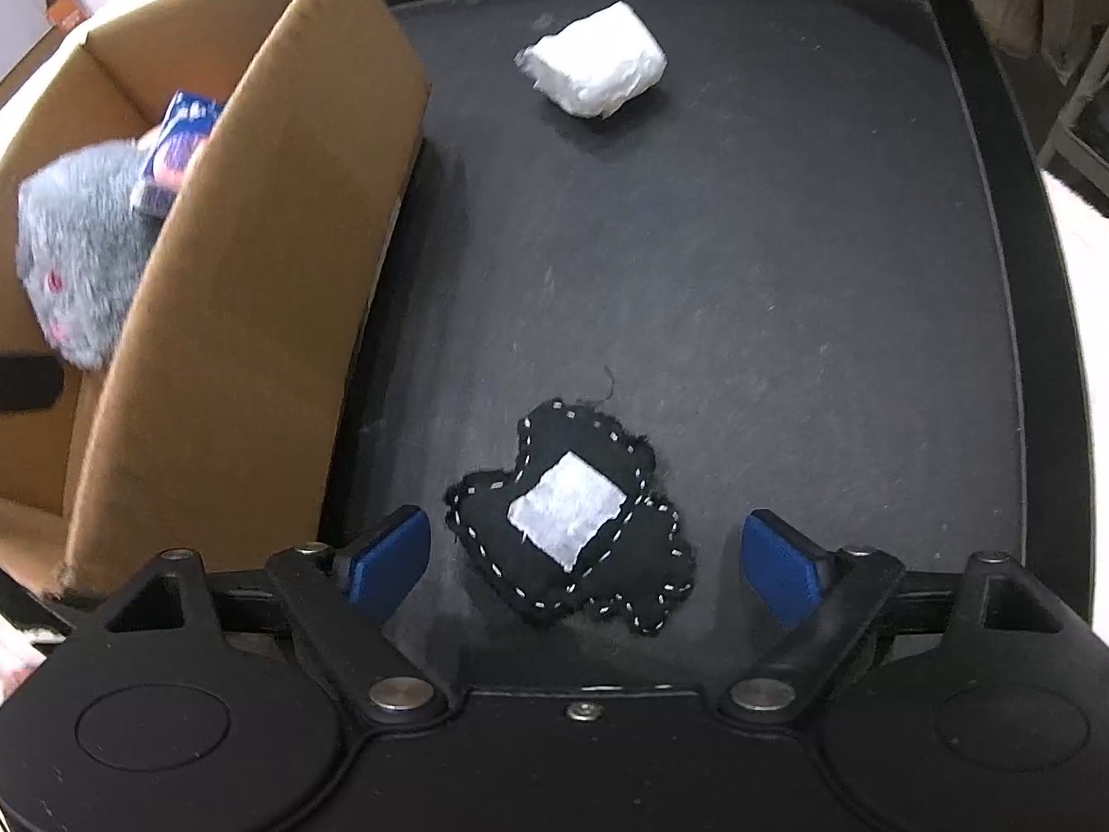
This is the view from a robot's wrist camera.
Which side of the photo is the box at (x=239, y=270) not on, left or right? right
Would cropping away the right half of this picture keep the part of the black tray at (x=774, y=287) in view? no
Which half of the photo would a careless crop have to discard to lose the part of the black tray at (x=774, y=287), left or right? right
